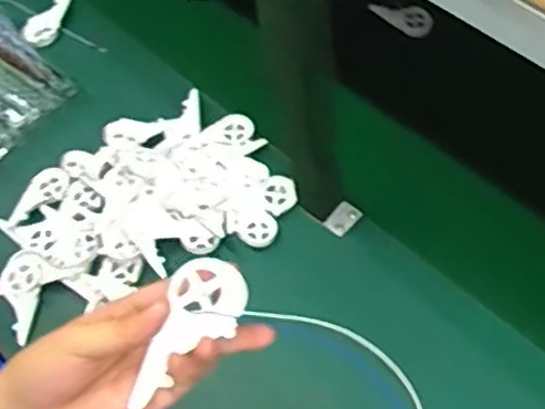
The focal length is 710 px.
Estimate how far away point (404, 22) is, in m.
1.00
